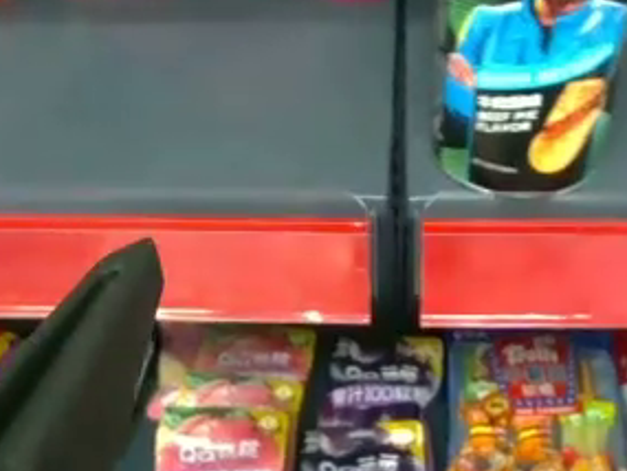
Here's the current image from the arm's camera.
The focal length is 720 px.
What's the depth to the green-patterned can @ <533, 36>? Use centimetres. 21.4 centimetres
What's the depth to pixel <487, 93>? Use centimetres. 23.2 centimetres
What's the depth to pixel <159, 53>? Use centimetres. 35.2 centimetres
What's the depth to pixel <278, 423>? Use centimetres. 63.0 centimetres
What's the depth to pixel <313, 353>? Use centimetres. 70.1 centimetres
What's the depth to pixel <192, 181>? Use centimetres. 27.5 centimetres
